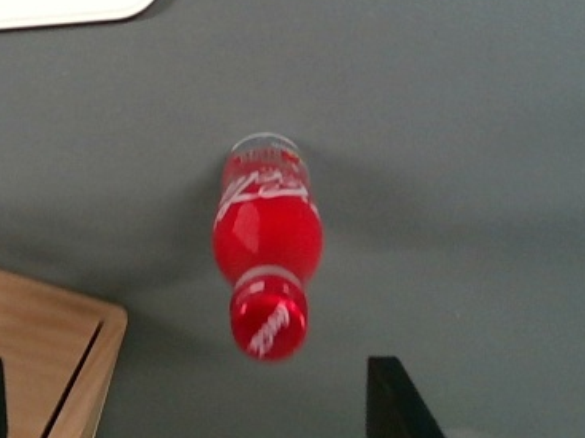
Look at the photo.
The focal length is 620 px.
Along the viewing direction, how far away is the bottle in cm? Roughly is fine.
around 26 centimeters
